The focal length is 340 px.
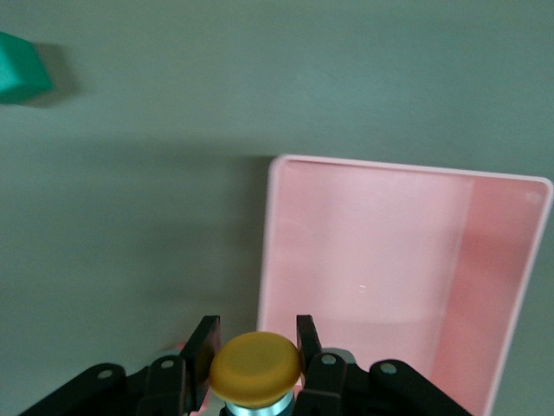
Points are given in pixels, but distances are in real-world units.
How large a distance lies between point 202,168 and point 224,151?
0.032m

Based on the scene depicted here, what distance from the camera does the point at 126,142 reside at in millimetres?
370

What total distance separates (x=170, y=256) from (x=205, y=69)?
217 mm

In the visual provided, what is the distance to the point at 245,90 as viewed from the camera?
0.356m

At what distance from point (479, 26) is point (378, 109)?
5.04 inches

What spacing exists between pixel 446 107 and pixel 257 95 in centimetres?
20.4

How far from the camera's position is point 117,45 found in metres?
0.345

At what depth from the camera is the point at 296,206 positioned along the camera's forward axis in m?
0.383

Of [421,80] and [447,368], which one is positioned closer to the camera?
[421,80]

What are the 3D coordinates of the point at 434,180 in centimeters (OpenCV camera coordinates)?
(17.5, -3.2, 37.6)

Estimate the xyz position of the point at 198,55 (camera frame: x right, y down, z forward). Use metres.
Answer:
(-0.084, -0.161, 0.347)

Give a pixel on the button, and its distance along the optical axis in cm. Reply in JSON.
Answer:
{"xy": [256, 368], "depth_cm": 13.5}

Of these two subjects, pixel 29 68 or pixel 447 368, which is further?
pixel 447 368

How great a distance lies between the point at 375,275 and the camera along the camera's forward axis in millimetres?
405

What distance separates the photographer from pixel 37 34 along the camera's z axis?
1.123 ft

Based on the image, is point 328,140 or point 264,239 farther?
point 264,239

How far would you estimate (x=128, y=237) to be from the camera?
1.301ft

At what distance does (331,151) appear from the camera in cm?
37.1
